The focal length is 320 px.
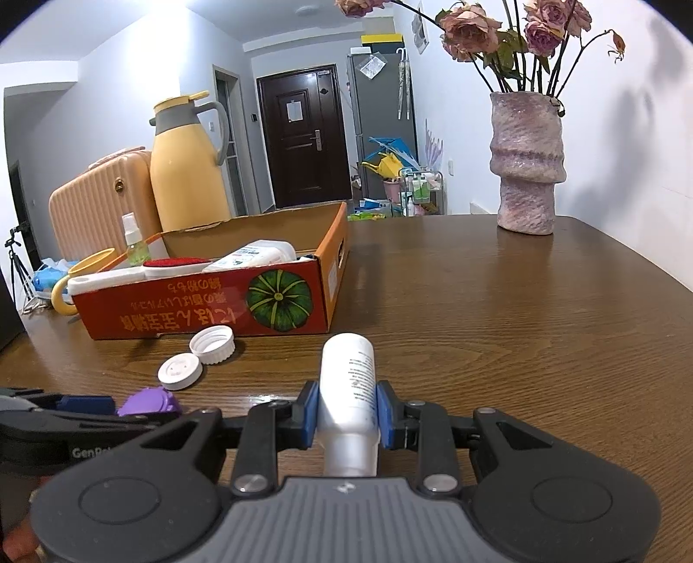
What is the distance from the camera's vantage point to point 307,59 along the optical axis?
343.1cm

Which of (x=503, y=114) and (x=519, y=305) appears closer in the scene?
(x=519, y=305)

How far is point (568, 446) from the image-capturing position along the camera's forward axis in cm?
6.4

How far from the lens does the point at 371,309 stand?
0.312 m

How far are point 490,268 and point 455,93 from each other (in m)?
1.440

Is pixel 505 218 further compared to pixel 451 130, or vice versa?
pixel 451 130

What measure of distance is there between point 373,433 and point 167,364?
0.207 meters

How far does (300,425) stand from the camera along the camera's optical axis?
0.102m

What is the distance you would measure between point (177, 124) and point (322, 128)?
13.530 ft

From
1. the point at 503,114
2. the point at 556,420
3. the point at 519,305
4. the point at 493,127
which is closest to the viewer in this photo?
the point at 556,420

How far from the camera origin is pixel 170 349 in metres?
0.286

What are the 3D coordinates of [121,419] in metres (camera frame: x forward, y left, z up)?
(0.123, 0.110, -0.053)

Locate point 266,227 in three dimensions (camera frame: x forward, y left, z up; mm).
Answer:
(462, 121, 126)

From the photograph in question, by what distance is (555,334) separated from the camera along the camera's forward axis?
0.239 metres

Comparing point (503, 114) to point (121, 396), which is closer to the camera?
point (121, 396)

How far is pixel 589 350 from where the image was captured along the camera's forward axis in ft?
0.698

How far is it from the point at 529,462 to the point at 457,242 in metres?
0.437

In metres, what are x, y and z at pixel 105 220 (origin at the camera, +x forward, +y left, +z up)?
(0.490, 0.480, 0.182)

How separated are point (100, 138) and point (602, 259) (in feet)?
12.167

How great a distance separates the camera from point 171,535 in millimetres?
40

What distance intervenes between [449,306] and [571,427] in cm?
16.8

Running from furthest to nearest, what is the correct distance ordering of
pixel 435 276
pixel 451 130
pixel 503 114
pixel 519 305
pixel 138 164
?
1. pixel 451 130
2. pixel 138 164
3. pixel 503 114
4. pixel 435 276
5. pixel 519 305

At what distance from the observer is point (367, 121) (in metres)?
2.575
